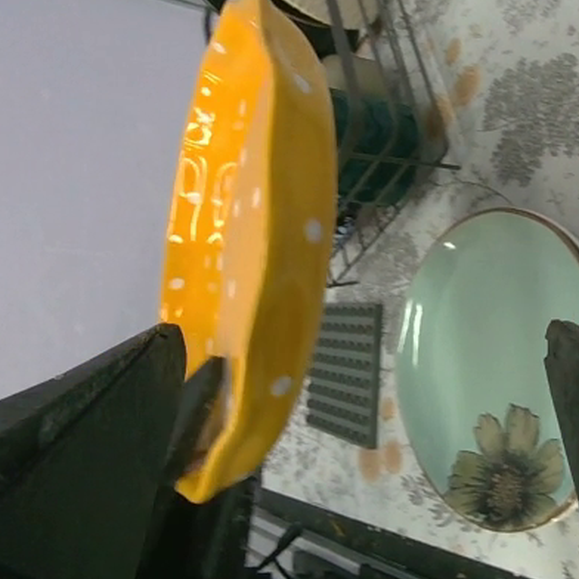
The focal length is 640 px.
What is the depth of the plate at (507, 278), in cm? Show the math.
Physical size ≈ 19.7 cm
Edges: (460, 512), (539, 215)
Size in pixels = √((539 - 460)² + (512 - 215)²) = 307 px
Distance = focal length · physical size / size in pixels = 640 · 19.7 / 307 = 41.1 cm
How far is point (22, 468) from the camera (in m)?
0.08
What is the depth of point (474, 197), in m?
0.48
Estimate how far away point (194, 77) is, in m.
0.92
